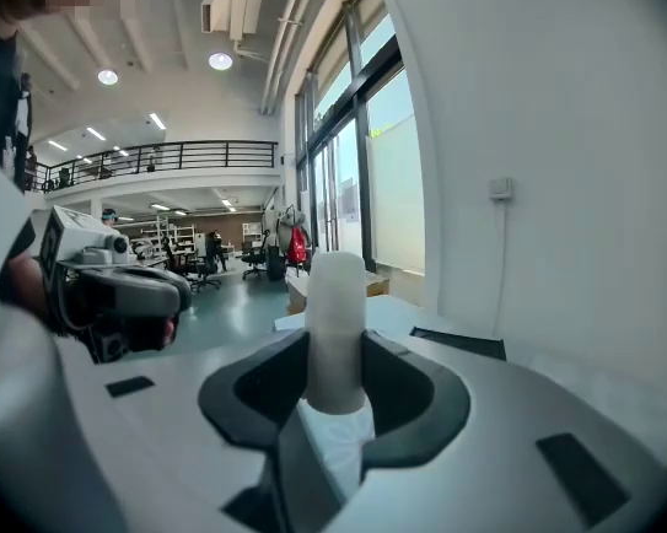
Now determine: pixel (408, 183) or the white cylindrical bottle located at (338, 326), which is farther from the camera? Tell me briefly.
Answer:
Looks like pixel (408, 183).
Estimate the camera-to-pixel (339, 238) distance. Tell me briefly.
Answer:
The camera is 2.50 m from pixel (339, 238).
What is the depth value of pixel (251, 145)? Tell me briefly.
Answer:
3.91 m or so.
